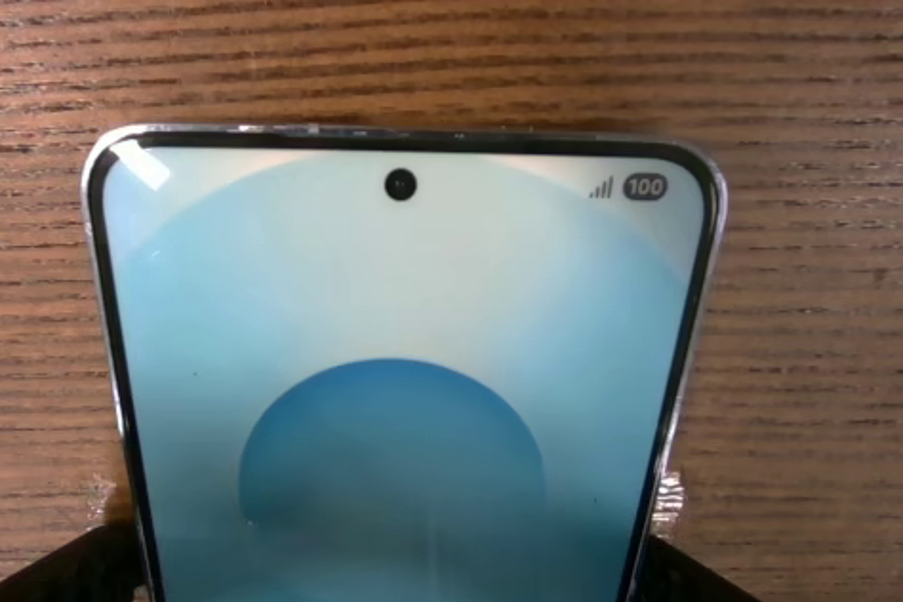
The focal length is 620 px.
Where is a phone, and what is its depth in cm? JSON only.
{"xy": [402, 298], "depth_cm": 7.1}
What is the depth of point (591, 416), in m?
0.077
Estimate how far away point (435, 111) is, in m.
0.073
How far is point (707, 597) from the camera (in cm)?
7.4
